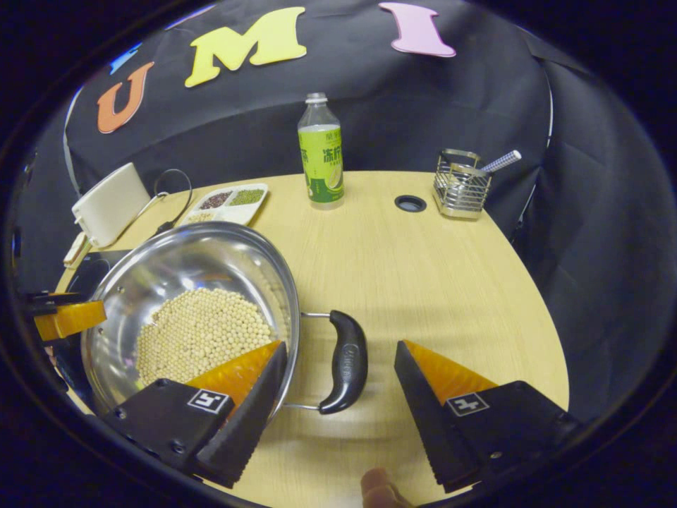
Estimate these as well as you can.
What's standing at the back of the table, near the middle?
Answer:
A plastic bottle with a green label
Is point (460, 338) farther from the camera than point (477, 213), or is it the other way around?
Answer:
Point (477, 213)
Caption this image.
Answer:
Gripper beside a pot of beans
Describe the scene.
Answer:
A gripper with black and orange jaws reaches over a light wooden table holding a metal pot of pale, round beans. A bottle with a green label, a divided tray of small foods, a white appliance and a wire basket are also on the table. Colorful letters hang on a dark cloth behind it.
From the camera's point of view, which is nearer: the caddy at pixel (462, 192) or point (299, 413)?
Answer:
Point (299, 413)
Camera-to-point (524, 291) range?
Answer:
218 mm
